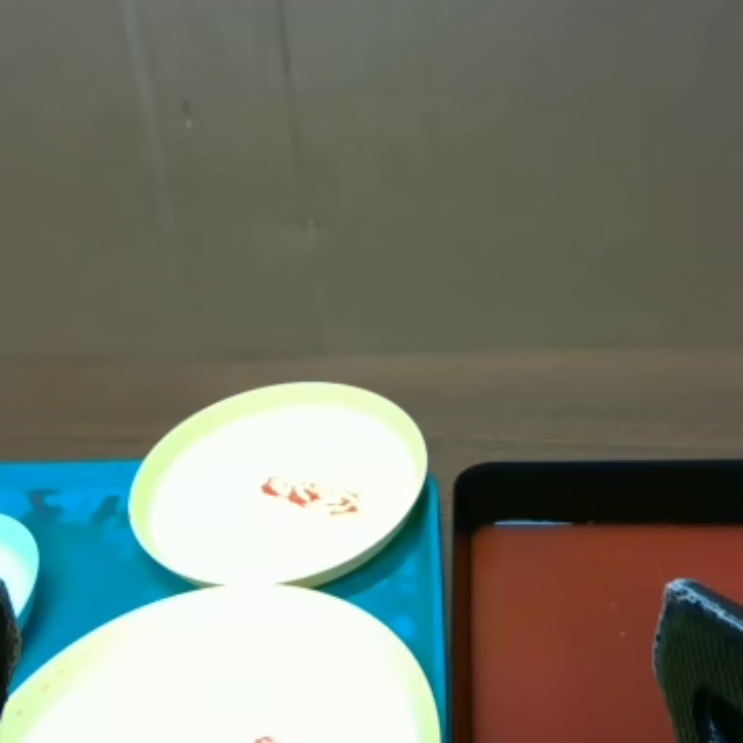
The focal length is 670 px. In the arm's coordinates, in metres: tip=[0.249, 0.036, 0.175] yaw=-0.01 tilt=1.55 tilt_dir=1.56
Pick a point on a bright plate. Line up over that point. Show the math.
Bright plate: pixel (236, 663)
Where the gripper would land: below the picture
Error right in the picture ≈ -0.066 m
Error up in the picture ≈ 0.149 m
Picture right, in the arm's axes = (cos(yaw), sin(yaw)) = (cos(-0.01), sin(-0.01)) = (1.000, -0.010)
Picture up, in the arm's axes = (-sin(yaw), cos(yaw)) = (0.010, 1.000)
Move = error right * picture right + error up * picture up = -0.066 * (1.000, -0.010) + 0.149 * (0.010, 1.000) = (-0.065, 0.150) m
Target = tip + move = (0.249, 0.036) + (-0.065, 0.150) = (0.184, 0.186) m
Length of the move = sqrt((-0.065)^2 + 0.150^2) = 0.163 m
Lined up to begin with (within 0.02 m)? 0.163 >= 0.02, so no
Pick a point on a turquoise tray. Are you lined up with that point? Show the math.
Turquoise tray: pixel (65, 496)
Where the gripper would land: below the picture
Error right in the picture ≈ -0.214 m
Error up in the picture ≈ 0.314 m
Picture right, in the arm's axes = (cos(yaw), sin(yaw)) = (cos(-0.01), sin(-0.01)) = (1.000, -0.010)
Picture up, in the arm's axes = (-sin(yaw), cos(yaw)) = (0.010, 1.000)
Move = error right * picture right + error up * picture up = -0.214 * (1.000, -0.010) + 0.314 * (0.010, 1.000) = (-0.211, 0.316) m
Target = tip + move = (0.249, 0.036) + (-0.211, 0.316) = (0.038, 0.352) m
Length of the move = sqrt((-0.211)^2 + 0.316^2) = 0.380 m
Lined up (within 0.02 m)? 0.380 >= 0.02, so no
